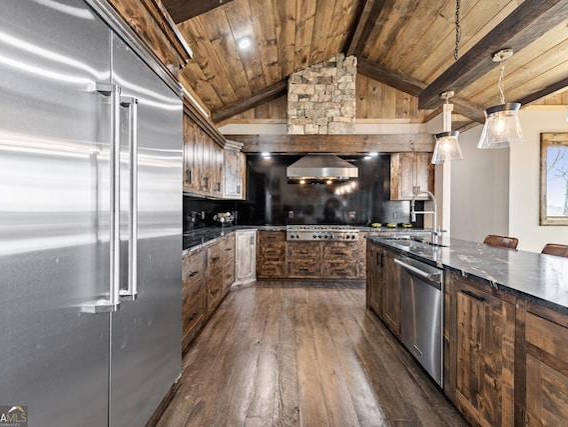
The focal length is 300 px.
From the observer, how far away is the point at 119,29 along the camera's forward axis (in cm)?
118

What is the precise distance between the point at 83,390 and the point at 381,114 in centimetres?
592

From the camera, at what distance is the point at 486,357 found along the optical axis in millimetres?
1496

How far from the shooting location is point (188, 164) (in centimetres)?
301

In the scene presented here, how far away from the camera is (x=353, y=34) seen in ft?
15.4

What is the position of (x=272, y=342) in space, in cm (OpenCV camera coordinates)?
(-11, 118, 272)

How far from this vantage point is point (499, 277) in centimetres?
152

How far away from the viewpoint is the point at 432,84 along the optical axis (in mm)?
2697

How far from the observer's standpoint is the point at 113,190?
1034mm

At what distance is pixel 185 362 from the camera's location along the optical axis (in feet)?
7.72

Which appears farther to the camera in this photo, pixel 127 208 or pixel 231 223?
pixel 231 223

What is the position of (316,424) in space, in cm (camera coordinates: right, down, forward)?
(19, 120, 169)

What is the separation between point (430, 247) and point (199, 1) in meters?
2.85

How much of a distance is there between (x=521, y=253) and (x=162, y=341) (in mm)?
2682

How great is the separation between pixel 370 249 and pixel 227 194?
2.47m

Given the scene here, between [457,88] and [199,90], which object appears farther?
[199,90]

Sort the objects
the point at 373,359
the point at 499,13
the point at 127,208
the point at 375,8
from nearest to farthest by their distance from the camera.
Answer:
the point at 127,208, the point at 373,359, the point at 499,13, the point at 375,8

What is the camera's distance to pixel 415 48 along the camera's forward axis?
451cm

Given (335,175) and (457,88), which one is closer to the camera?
(457,88)

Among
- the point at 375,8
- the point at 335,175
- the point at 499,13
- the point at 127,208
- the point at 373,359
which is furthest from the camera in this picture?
the point at 335,175

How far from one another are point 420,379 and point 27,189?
2.49 meters

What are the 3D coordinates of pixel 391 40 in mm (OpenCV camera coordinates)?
(1650, -2641, 4534)

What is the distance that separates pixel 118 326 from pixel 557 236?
6024 mm
